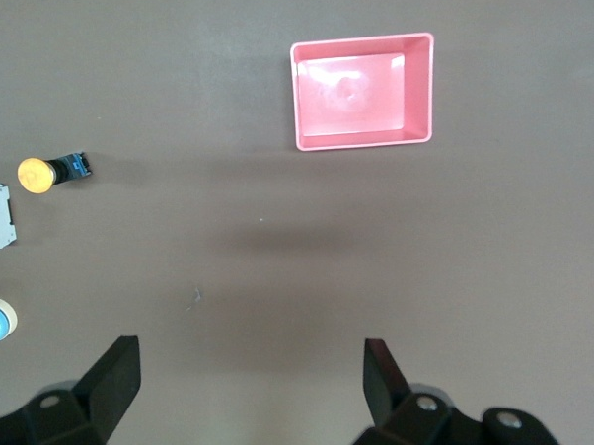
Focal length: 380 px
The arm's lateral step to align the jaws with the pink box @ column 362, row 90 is 113 mm right.
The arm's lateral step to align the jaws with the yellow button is 251 mm left.
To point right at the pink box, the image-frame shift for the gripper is up.
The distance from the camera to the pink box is 461 mm.
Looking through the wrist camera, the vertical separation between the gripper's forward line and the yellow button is 69 mm up.
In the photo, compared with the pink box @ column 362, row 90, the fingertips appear lower.
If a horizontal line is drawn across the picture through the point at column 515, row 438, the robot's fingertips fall above it.
